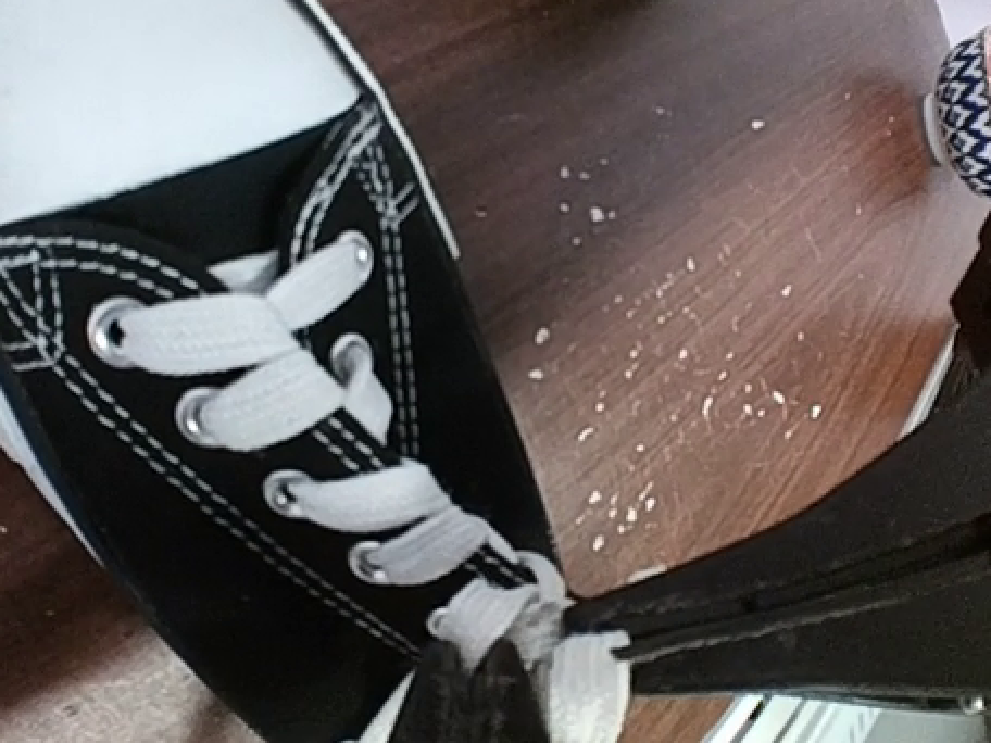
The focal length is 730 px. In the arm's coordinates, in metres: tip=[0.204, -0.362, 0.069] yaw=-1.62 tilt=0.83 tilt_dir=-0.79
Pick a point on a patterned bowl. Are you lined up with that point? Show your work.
Patterned bowl: at (981, 114)
Where the gripper would land if it went straight down: (380, 630)
Gap right in the picture: about 0.367 m
Gap up in the picture: about 0.194 m
Picture right, in the arm's axes = (cos(yaw), sin(yaw)) = (cos(-1.62), sin(-1.62)) = (-0.049, -0.999)
Picture up, in the arm's axes = (-sin(yaw), cos(yaw)) = (0.999, -0.049)
Move = gap right * picture right + gap up * picture up = 0.367 * (-0.049, -0.999) + 0.194 * (0.999, -0.049) = (0.176, -0.376) m
Goal = tip + move = (0.204, -0.362) + (0.176, -0.376) = (0.380, -0.738) m
Distance to move = sqrt(0.176^2 + (-0.376)^2) = 0.415 m
Lined up (within 0.02 m)? 0.415 >= 0.02, so no
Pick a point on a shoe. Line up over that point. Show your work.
Shoe: at (214, 472)
Where the gripper would land if it went straight down: (380, 630)
Gap right in the picture: about -0.028 m
Gap up in the picture: about 0.028 m
Picture right, in the arm's axes = (cos(yaw), sin(yaw)) = (cos(-1.62), sin(-1.62)) = (-0.049, -0.999)
Picture up, in the arm's axes = (-sin(yaw), cos(yaw)) = (0.999, -0.049)
Move = gap right * picture right + gap up * picture up = -0.028 * (-0.049, -0.999) + 0.028 * (0.999, -0.049) = (0.029, 0.027) m
Goal = tip + move = (0.204, -0.362) + (0.029, 0.027) = (0.233, -0.335) m
Distance to move = sqrt(0.029^2 + 0.027^2) = 0.040 m
Lined up to begin with (within 0.02 m)? 0.040 >= 0.02, so no
